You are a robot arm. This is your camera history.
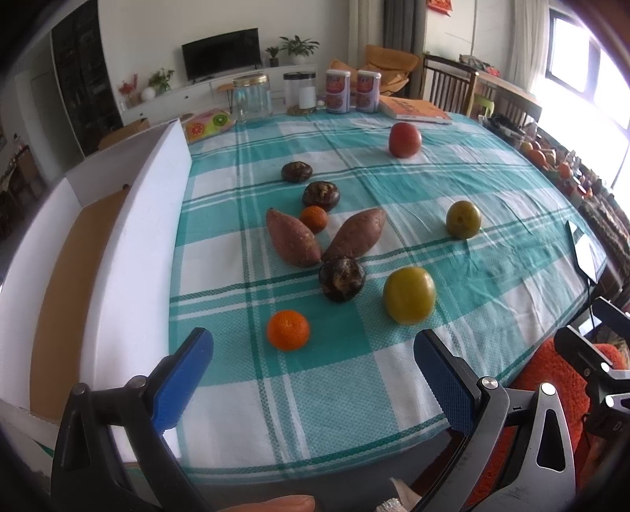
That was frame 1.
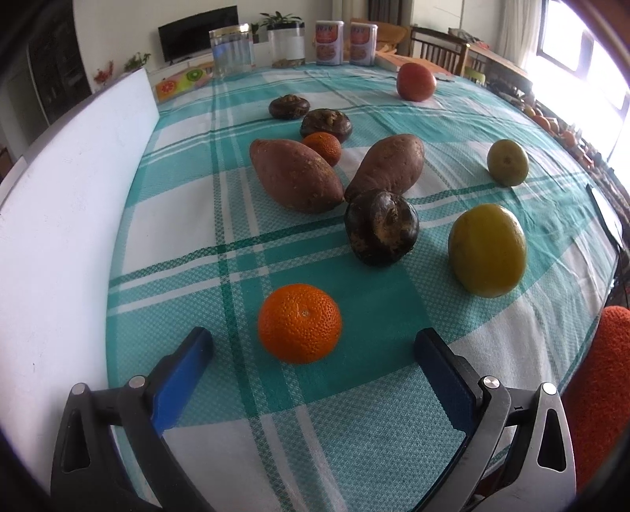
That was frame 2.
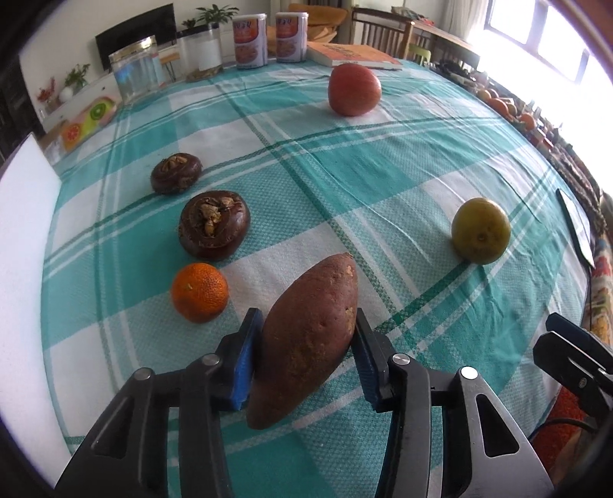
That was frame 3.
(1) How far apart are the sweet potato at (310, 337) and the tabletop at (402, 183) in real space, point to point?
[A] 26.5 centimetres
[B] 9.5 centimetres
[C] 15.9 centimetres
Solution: [C]
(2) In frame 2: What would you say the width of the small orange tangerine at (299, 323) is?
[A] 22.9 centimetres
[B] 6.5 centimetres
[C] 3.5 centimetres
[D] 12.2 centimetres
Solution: [C]
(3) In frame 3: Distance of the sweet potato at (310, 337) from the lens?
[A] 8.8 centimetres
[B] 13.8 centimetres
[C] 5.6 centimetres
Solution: [A]
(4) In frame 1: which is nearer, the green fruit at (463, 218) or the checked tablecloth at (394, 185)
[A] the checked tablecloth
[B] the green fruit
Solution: [B]
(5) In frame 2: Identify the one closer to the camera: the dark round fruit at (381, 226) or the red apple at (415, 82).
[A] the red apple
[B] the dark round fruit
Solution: [B]
